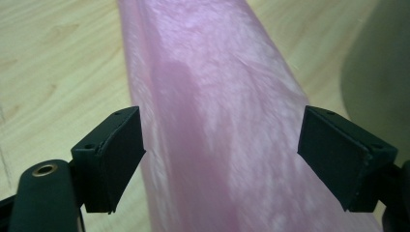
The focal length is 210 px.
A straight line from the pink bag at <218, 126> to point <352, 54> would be 4.9 in long.
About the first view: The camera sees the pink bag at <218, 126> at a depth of 5.9 in.
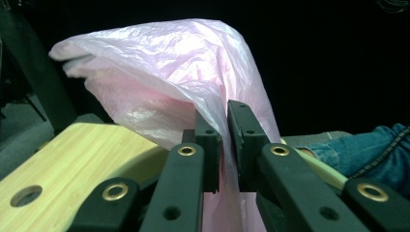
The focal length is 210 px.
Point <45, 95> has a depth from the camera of 51.5 in.
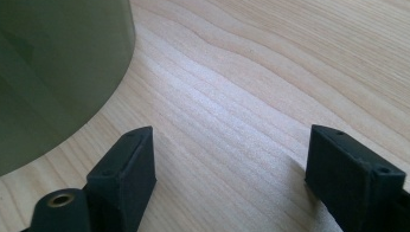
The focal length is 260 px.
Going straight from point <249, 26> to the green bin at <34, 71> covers 4.5 in.
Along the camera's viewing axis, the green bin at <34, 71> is 3.5 in out.
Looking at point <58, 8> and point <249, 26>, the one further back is point <249, 26>.
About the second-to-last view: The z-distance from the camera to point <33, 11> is 44.4 in.
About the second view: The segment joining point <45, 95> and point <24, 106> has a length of 40.5 in.
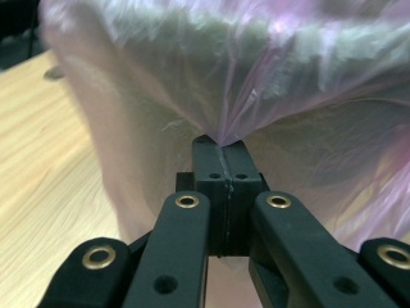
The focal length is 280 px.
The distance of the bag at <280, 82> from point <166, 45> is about 1.7 in.
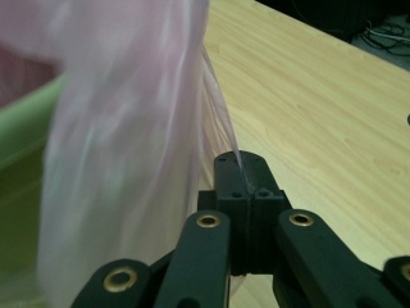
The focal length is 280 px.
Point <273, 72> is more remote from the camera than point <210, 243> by 13.8 in.
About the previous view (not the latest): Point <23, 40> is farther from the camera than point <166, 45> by 75.5 in.
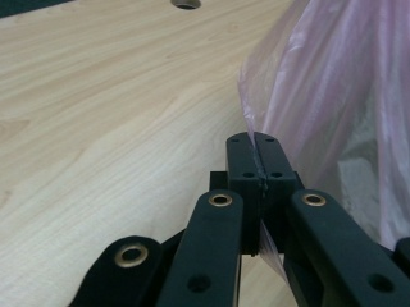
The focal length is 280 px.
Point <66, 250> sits 8.4 in from the camera.
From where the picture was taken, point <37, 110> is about 11.3 in away.
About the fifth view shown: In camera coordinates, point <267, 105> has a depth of 14.4 in.
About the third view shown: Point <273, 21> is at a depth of 6.2 in.
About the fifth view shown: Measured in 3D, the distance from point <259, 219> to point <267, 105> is 12.1 in.
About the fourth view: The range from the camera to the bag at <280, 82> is 3.9 in.
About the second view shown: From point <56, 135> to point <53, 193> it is 52.0 in.
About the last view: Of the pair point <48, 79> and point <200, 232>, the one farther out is point <48, 79>.
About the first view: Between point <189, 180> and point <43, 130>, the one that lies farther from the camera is point <43, 130>.
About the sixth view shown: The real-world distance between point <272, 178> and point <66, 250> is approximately 7.4 in.
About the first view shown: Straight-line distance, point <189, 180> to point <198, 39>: 4.8 in.
